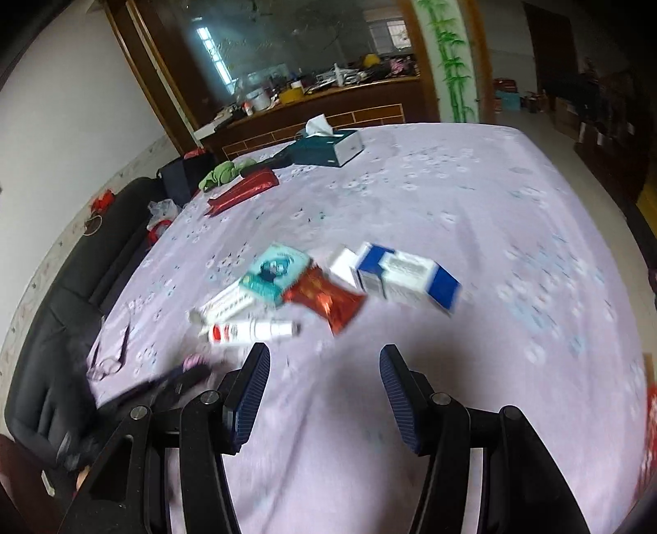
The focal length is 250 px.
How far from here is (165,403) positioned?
0.150 m

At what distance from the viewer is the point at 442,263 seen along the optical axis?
0.245m

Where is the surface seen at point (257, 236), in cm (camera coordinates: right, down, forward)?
(-10.5, -7.5, 38.8)

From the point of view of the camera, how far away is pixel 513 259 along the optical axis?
21.5cm

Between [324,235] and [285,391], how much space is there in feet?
0.677

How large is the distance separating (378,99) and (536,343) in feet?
3.262

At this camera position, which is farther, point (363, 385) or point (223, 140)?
point (223, 140)

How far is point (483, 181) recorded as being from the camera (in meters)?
0.310

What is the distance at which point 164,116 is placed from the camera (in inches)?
42.92

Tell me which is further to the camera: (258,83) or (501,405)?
(258,83)

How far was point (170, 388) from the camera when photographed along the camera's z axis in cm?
16.6

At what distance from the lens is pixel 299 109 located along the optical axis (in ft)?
2.910

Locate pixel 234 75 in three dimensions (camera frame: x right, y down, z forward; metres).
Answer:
(-0.490, -1.143, 0.966)

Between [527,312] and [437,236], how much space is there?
136 mm

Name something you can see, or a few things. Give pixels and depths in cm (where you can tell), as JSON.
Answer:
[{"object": "black sofa", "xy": [53, 295]}, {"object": "blue-and-white box", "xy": [409, 279], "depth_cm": 20.6}, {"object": "red foil wrapper", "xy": [328, 298], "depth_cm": 23.1}]

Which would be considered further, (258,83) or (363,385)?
(258,83)

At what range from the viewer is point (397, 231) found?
0.298m

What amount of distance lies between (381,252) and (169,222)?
121.2 cm
